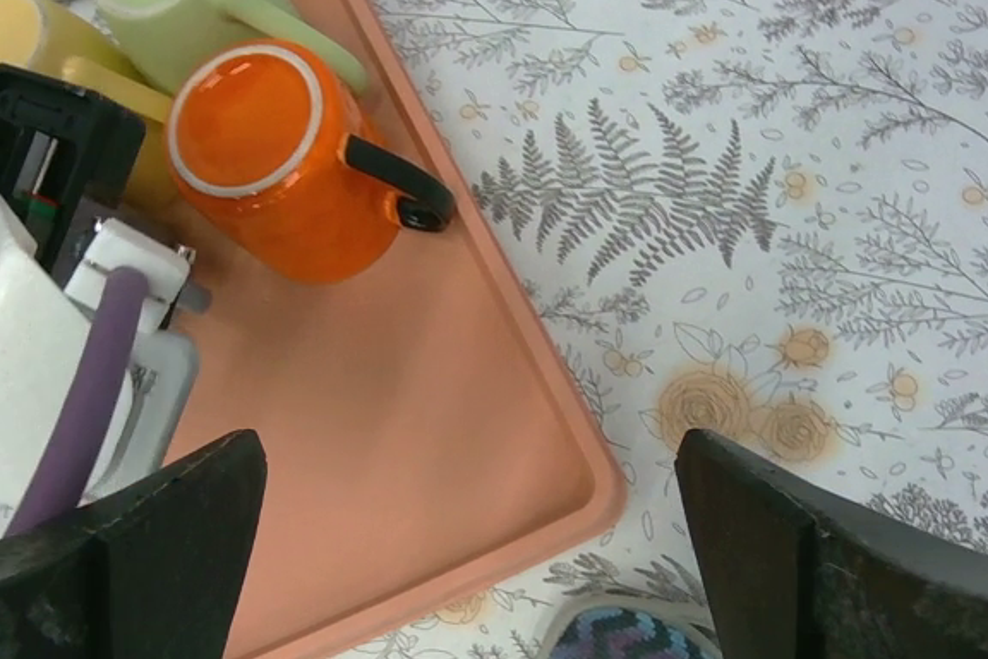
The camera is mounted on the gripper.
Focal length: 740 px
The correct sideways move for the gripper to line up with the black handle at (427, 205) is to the left.
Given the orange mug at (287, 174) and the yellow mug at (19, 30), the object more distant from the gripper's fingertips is the yellow mug.
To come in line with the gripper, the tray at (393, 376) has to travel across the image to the right.
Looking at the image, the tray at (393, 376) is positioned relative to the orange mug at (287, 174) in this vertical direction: down.
